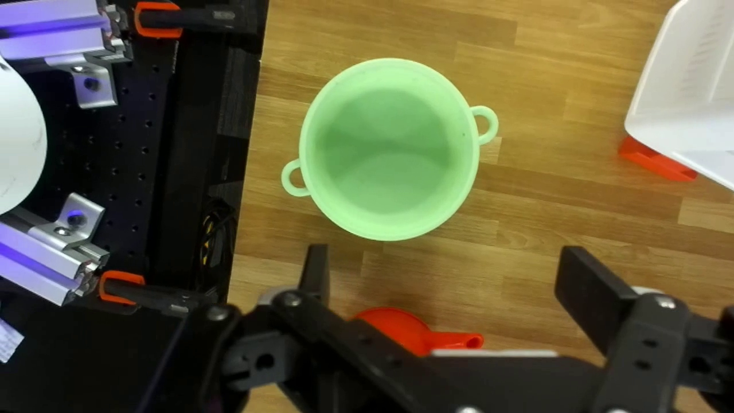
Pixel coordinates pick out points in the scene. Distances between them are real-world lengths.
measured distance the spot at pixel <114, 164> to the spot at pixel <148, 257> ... 94 millimeters
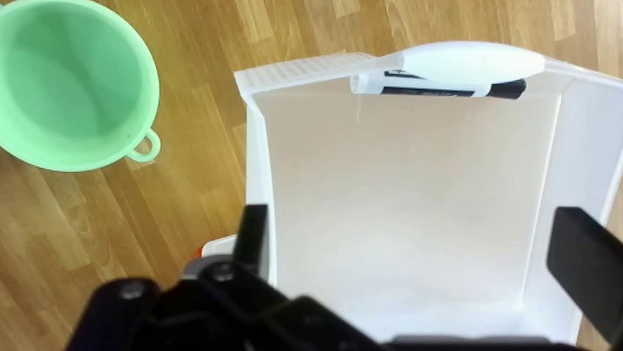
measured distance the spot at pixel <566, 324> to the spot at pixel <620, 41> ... 411 millimeters
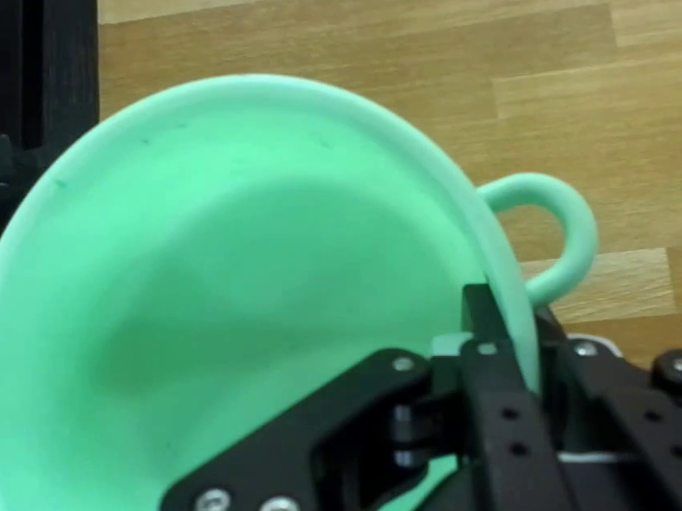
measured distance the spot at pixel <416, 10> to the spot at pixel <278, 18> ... 64 millimeters
